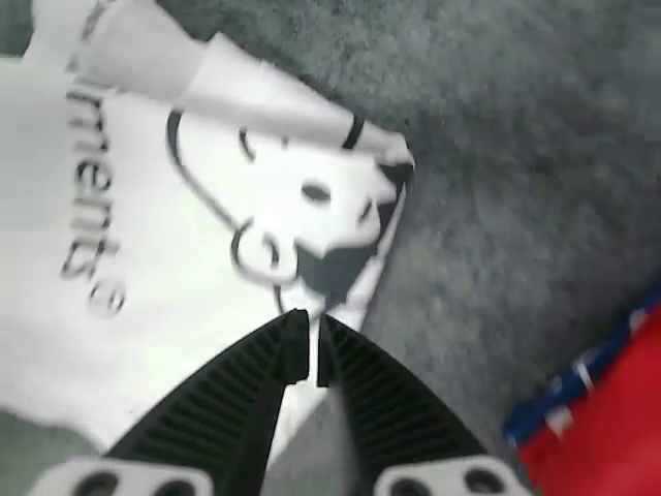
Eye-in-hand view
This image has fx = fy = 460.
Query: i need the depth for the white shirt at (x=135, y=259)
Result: Depth: 195 mm.
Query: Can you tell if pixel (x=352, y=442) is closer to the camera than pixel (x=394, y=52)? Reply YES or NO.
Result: YES
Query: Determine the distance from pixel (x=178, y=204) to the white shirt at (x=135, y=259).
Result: It's about 30 mm.
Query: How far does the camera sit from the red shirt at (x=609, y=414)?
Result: That's 177 mm.
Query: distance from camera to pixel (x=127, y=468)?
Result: Estimated at 73 mm.
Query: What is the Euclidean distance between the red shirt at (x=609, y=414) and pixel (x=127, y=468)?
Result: 173 mm or so.
